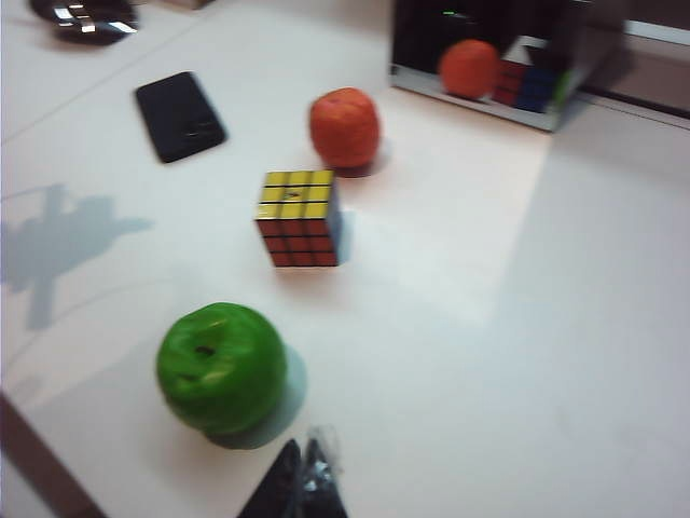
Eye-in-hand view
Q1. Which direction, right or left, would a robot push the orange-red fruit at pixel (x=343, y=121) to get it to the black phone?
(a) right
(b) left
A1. (b)

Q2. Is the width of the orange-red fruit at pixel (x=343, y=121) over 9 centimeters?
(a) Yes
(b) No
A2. (b)

